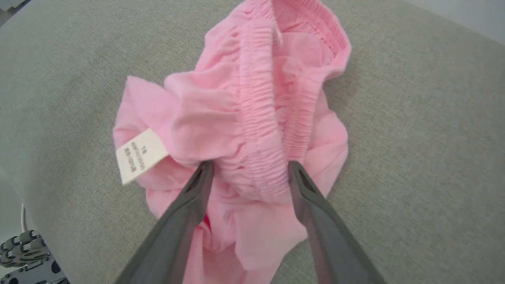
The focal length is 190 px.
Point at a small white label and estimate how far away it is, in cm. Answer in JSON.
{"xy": [143, 152], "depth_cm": 11.0}
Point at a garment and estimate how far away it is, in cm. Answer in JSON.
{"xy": [237, 113], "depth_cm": 10.3}
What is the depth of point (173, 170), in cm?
11.9
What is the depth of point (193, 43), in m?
0.203
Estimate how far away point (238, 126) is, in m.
0.104
